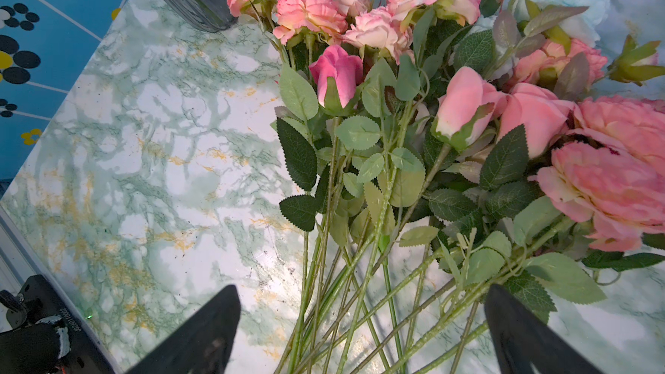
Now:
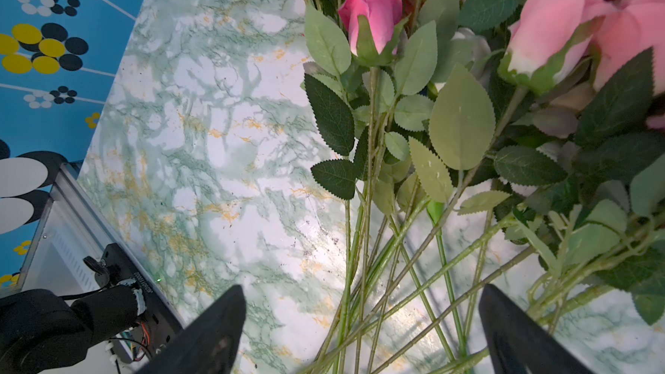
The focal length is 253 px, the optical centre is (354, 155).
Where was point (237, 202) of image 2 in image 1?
[193, 231]
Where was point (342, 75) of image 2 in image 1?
[309, 120]
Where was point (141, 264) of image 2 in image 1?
[70, 299]
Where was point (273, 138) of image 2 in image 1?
[237, 169]
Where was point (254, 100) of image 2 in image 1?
[221, 131]
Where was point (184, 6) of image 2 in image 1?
[157, 35]
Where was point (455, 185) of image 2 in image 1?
[396, 219]
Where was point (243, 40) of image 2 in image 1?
[215, 75]
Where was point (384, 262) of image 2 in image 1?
[337, 291]
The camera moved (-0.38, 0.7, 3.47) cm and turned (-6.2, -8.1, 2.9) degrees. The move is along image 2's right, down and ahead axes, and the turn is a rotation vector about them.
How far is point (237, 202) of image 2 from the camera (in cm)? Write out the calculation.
In image 1: (193, 231)
Lens distortion: small
With the camera's turn undone = (193, 231) rotated by (6.2, 8.1, -2.9) degrees = (246, 204)
Disparity in x = 246 - 237 = 9 px, too small to triangulate
Depth: about 33.4 cm
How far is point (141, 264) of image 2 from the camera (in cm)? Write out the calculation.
In image 1: (70, 299)
Lens distortion: small, but non-square pixels can throw off triangulation
Depth: about 38.9 cm
